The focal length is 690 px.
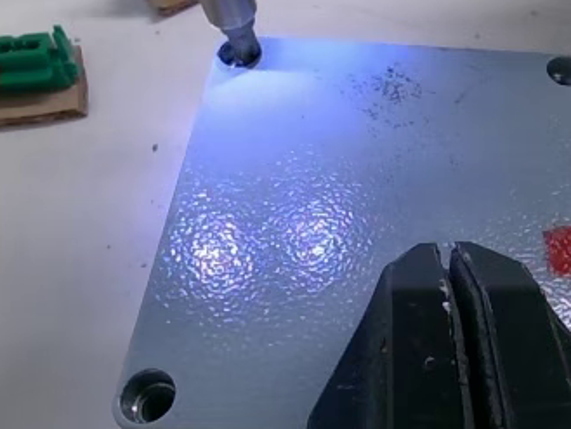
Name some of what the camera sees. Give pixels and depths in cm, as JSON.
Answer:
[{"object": "lid", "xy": [382, 230], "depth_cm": 10.8}]

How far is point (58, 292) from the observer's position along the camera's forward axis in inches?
6.65

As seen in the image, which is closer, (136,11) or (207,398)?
(207,398)

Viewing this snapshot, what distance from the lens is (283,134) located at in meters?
0.124

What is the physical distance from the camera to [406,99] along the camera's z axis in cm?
12.1

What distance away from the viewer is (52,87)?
19.7cm

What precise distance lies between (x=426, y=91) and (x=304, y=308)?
1.80 inches

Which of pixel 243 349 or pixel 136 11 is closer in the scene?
pixel 243 349

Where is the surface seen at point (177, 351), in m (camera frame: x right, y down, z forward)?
(-0.015, 0.020, 0.103)

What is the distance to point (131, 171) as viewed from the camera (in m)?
0.186

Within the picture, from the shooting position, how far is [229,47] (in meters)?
0.135

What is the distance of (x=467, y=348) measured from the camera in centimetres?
7.5

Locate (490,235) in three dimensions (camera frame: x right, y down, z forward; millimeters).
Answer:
(32, 3, 105)

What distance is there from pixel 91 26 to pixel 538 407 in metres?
0.192

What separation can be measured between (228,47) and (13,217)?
81mm

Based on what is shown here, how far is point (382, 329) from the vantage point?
0.252 ft

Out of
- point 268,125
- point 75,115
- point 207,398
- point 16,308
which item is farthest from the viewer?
point 75,115
